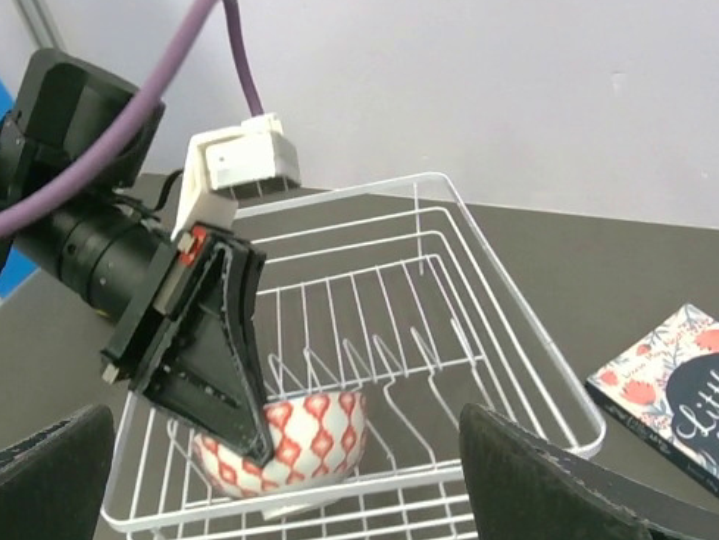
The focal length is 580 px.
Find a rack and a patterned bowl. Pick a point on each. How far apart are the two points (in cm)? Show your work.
Rack: pixel (390, 299), depth ≈ 66.9 cm
Patterned bowl: pixel (318, 431), depth ≈ 32.6 cm
Difference in the image plane ≈ 13.6 cm
Depth difference = 66.9 - 32.6 = 34.3 cm
Total distance = √(difference in the image plane² + depth difference²) = √(13.6² + 34.3²) = 36.9 cm
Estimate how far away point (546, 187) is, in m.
0.71
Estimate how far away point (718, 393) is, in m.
0.48
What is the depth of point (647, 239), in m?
0.66
